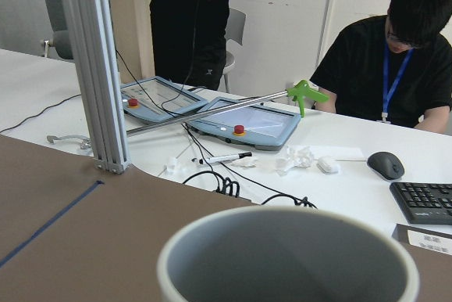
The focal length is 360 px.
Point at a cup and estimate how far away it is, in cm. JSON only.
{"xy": [284, 291], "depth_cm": 13.2}
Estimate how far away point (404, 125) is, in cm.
143.4
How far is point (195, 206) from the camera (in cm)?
64.2
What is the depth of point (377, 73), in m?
1.39
